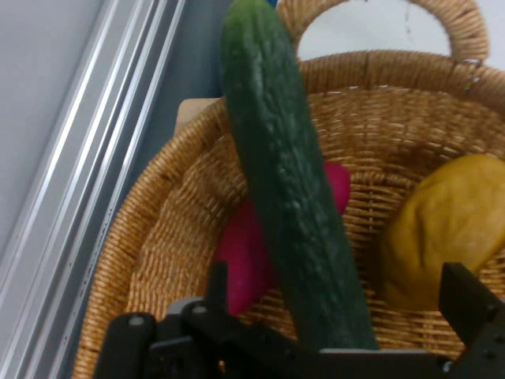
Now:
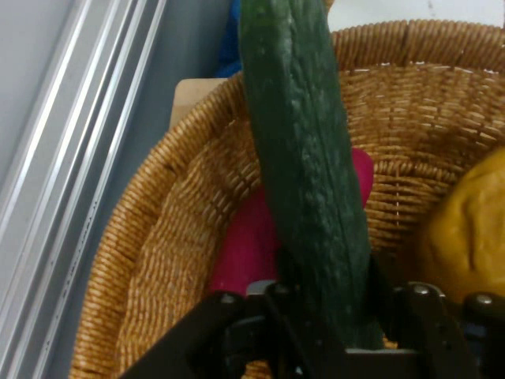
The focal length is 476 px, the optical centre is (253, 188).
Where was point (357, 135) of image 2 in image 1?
[336, 149]
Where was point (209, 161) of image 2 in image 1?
[202, 171]
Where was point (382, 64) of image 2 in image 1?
[350, 87]
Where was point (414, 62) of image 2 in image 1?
[378, 86]
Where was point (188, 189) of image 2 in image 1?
[184, 196]
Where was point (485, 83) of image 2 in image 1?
[442, 103]
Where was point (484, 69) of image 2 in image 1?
[439, 92]
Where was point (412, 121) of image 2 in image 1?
[383, 137]
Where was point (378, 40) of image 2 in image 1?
[343, 68]
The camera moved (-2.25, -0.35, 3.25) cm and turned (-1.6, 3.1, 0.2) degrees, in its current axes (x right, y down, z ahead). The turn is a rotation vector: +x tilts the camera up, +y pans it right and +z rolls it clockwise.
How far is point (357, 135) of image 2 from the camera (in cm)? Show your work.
In image 1: (336, 149)
Lens distortion: small
Without the rotation = (336, 149) rotated by (1.6, -3.1, -0.2) degrees = (310, 136)
Parallax in x = 310 - 357 = -47 px
Pixels from centre = 310 - 253 = 57 px
Depth = (focal length * move right - pixels from centre * move ahead) / parallax = (476 * (-2.25) - 57 * 3.25) / (-47) = (-1071 - 185.25) / (-47) = -1256.25 / (-47) = 26.7 cm
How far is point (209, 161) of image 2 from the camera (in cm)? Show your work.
In image 1: (202, 171)
Lens distortion: small
Without the rotation = (202, 171) rotated by (1.6, -3.1, -0.2) degrees = (176, 158)
Parallax in x = 176 - 209 = -33 px
Pixels from centre = 176 - 253 = -77 px
Depth = (focal length * move right - pixels from centre * move ahead) / parallax = (476 * (-2.25) - (-77) * 3.25) / (-33) = (-1071 - (-250.25)) / (-33) = -820.75 / (-33) = 24.9 cm
